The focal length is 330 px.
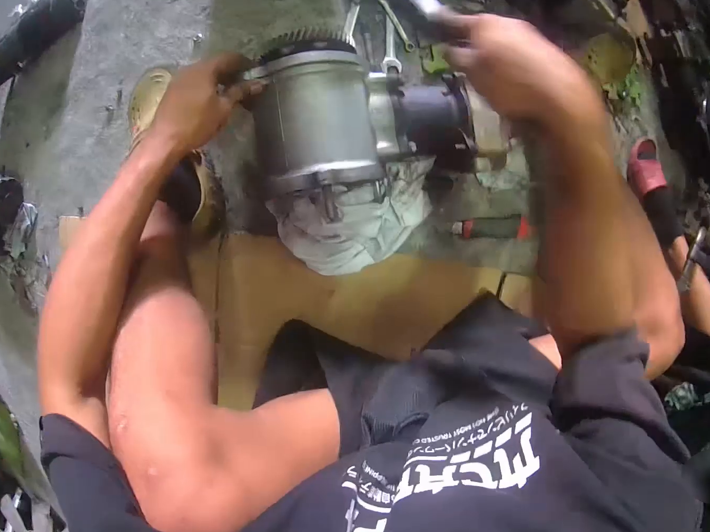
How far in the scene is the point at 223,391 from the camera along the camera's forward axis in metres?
0.537

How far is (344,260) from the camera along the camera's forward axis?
0.498m

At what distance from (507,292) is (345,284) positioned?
0.290 metres

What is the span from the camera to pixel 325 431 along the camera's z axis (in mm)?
310

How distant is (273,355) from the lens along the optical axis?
43.1 centimetres

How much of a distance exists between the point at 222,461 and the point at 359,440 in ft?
0.629

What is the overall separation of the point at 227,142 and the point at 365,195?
0.238 m

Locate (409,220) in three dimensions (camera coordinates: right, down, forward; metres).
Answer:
(0.078, -0.067, 0.465)

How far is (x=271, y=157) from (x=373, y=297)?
0.282 m

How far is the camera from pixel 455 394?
1.031ft

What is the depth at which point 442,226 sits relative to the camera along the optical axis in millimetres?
508

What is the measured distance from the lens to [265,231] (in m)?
0.491

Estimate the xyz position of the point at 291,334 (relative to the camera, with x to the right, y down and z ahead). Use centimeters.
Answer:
(-9.2, 9.8, 45.5)

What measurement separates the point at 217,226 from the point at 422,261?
33.2cm

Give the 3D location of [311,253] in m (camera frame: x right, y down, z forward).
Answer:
(-0.065, -0.019, 0.488)

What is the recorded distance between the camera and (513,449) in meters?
0.210

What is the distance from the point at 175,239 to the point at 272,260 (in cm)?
19.0

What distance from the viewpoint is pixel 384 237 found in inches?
17.84
